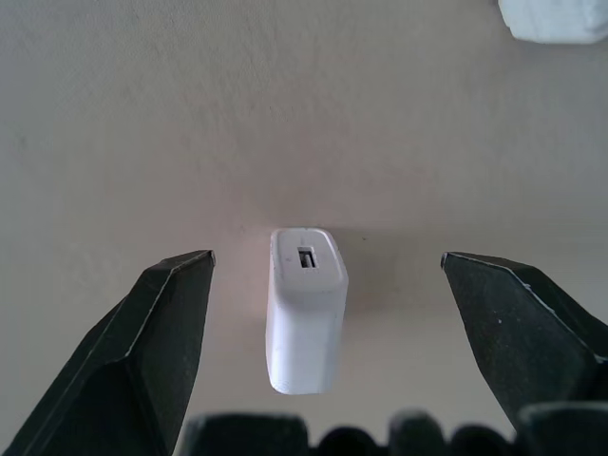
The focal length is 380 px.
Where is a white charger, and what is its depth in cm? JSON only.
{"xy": [304, 318], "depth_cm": 10.0}
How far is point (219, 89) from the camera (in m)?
0.121
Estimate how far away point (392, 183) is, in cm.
14.3
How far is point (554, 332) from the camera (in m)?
0.064
